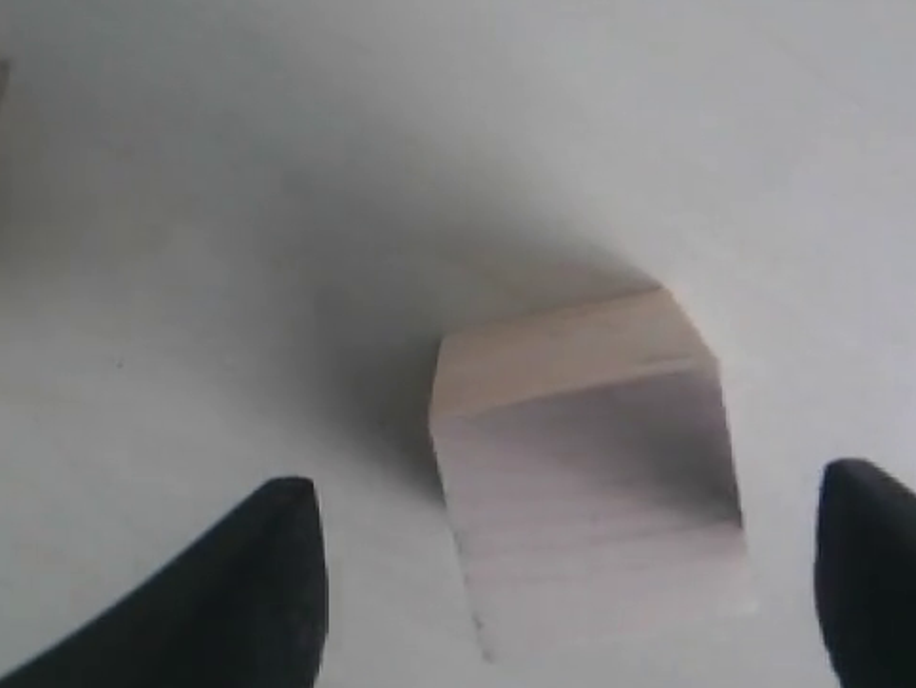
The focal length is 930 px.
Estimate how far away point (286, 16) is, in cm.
14.7
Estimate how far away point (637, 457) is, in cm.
12.6
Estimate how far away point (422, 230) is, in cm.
15.7
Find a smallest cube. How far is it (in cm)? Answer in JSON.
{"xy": [586, 476], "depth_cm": 12.6}
